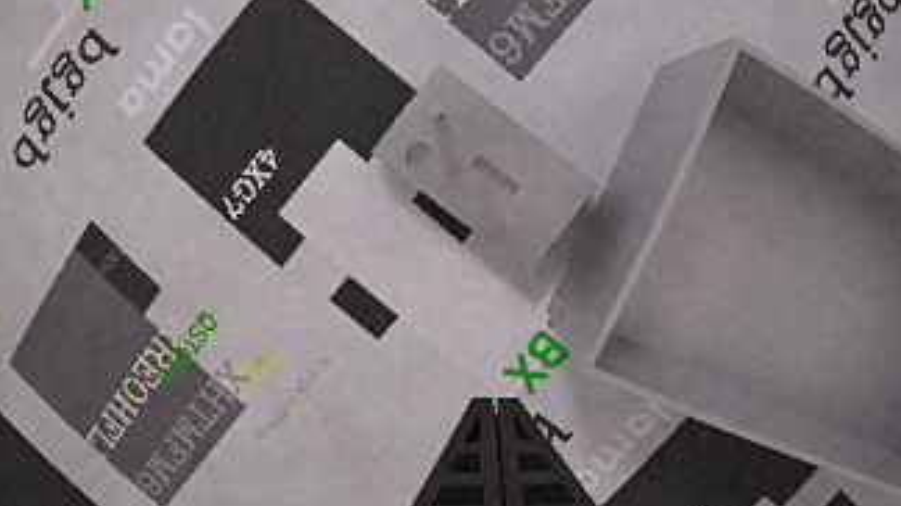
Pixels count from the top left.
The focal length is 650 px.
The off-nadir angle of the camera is 9°.
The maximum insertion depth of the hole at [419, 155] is 0.6 cm.
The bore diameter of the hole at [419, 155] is 1.2 cm.
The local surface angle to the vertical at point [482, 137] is 90°.
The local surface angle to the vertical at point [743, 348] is 90°.
